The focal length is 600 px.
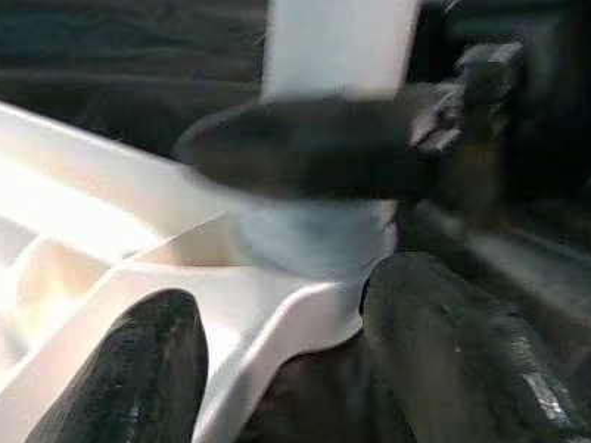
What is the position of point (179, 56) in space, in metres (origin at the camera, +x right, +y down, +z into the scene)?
(-0.059, -0.084, 0.301)

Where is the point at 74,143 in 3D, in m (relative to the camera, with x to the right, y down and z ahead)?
(-0.072, -0.026, 0.190)

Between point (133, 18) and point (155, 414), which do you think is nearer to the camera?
point (155, 414)

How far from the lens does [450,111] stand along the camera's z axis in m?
0.129

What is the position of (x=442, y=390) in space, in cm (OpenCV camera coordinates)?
(1.8, 2.1, 7.6)

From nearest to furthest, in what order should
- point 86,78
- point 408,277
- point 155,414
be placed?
1. point 155,414
2. point 408,277
3. point 86,78

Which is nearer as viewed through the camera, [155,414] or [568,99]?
[155,414]

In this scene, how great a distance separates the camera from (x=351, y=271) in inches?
6.24

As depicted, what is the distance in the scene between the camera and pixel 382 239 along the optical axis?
0.158 metres

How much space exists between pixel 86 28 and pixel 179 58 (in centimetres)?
6.1

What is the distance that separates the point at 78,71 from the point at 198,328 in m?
0.228

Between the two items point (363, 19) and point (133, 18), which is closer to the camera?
point (363, 19)

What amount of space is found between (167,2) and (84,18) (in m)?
0.052

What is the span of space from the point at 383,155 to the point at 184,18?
0.251m

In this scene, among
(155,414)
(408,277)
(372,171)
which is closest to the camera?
(155,414)

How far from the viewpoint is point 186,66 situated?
293mm

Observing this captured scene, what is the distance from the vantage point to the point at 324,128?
0.418 ft

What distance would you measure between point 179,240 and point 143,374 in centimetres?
9.6

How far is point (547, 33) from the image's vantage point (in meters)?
0.147

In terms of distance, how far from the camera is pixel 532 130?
15.4cm

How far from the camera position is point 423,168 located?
0.125 metres

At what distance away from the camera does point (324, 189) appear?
0.420 feet

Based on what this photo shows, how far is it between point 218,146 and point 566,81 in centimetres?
8.3
